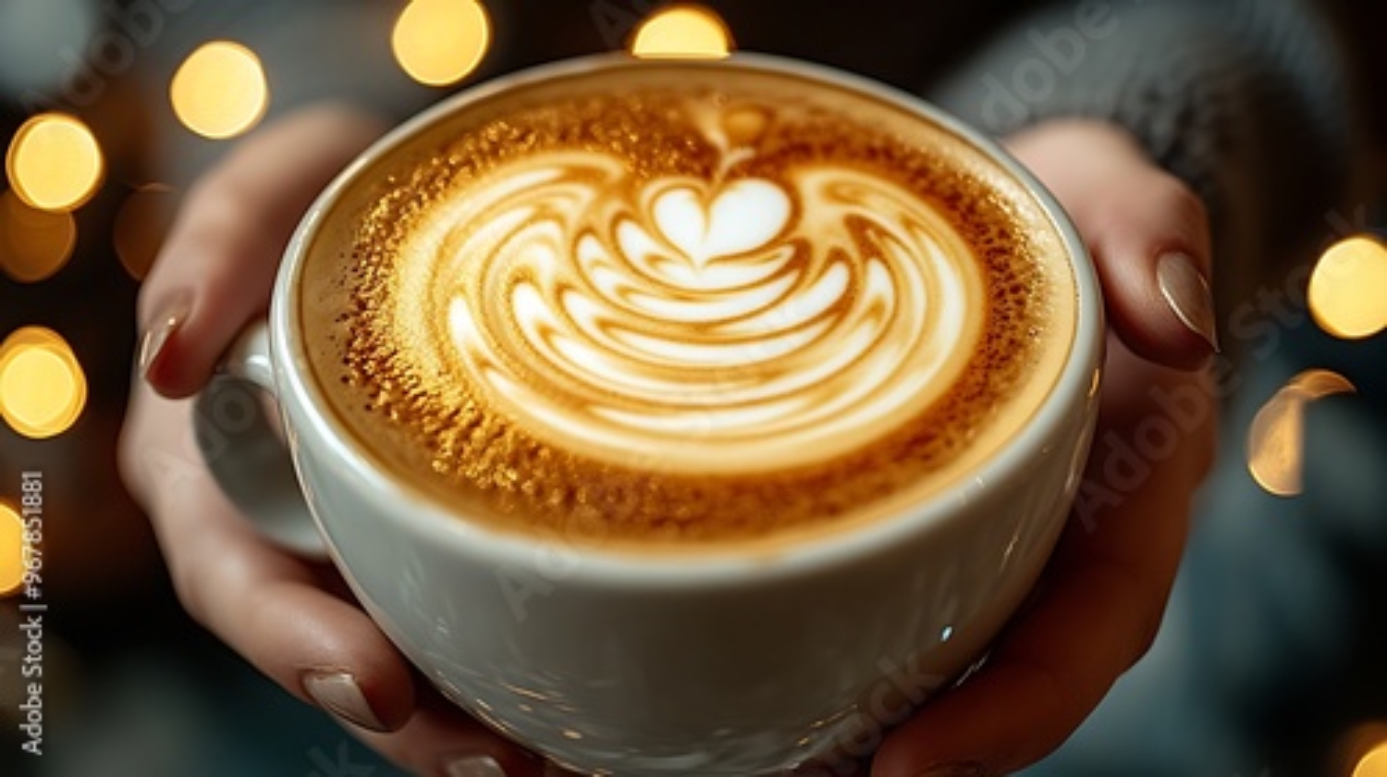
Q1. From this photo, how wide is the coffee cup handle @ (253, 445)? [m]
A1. 0.013

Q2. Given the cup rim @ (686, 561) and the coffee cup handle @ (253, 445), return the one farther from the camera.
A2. coffee cup handle

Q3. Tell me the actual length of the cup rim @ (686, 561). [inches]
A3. 4.1

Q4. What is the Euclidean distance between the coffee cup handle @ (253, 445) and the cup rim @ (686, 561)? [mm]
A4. 114

